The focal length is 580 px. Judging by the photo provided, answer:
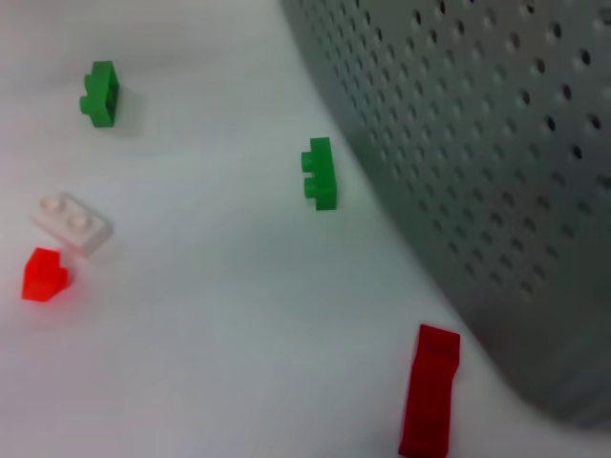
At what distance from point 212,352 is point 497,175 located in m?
0.125

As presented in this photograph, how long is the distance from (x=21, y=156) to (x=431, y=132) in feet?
0.639

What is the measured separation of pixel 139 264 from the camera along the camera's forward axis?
0.801 ft

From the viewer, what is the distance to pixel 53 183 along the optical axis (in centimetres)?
26.6

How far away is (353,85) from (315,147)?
3.8cm

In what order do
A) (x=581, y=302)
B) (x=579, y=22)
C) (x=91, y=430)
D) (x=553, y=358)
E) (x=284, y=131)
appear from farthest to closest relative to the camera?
1. (x=284, y=131)
2. (x=91, y=430)
3. (x=553, y=358)
4. (x=581, y=302)
5. (x=579, y=22)

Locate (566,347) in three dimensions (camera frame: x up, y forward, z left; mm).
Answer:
(-33, 166, -73)

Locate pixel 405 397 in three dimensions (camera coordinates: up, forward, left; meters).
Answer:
(-0.062, 0.217, -0.035)

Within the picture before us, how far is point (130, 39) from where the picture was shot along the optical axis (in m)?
0.324

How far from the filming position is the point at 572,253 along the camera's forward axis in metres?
0.148

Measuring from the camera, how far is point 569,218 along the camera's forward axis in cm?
14.5

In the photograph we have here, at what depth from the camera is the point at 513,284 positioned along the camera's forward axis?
0.178m

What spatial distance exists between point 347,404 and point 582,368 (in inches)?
3.30

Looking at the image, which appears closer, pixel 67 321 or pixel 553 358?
pixel 553 358

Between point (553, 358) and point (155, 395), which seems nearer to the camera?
point (553, 358)

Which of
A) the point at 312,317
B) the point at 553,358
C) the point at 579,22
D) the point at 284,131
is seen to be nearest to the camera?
the point at 579,22

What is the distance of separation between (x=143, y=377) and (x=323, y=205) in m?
0.104

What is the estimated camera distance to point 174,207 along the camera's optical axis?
0.261 m

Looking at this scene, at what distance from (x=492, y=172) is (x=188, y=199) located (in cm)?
14.5

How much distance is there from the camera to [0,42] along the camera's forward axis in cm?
31.9

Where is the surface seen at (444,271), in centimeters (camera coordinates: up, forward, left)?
(-1.5, 21.9, -5.0)

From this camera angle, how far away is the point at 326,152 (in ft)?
0.867

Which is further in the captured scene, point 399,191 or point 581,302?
point 399,191
